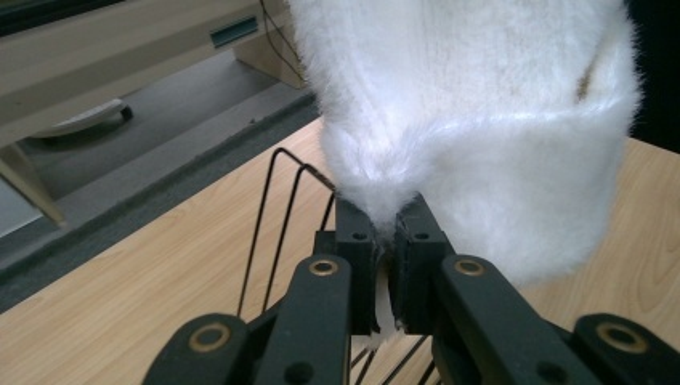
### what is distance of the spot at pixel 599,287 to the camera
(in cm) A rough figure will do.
34cm

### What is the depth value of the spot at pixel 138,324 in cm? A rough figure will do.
34cm

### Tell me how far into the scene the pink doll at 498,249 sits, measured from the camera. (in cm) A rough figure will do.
no pink doll in this image

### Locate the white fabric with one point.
449,135

